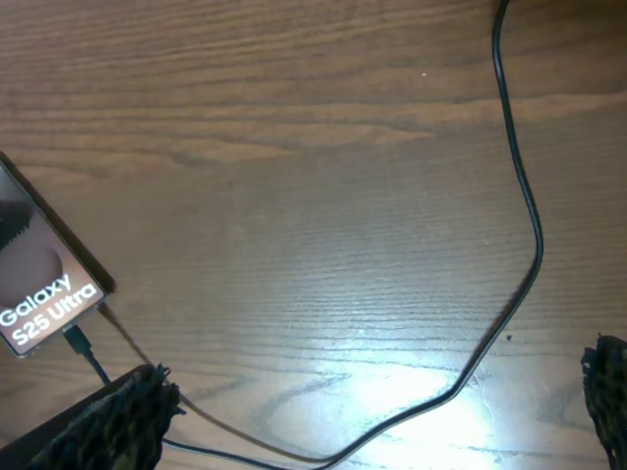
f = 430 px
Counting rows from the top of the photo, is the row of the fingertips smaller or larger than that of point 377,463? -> smaller
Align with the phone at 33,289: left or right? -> left
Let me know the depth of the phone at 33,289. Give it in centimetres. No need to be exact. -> about 36 cm
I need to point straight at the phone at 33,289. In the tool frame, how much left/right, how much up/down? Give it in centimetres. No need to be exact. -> 28 cm to the left; 12 cm down
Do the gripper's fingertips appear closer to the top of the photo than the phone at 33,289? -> no
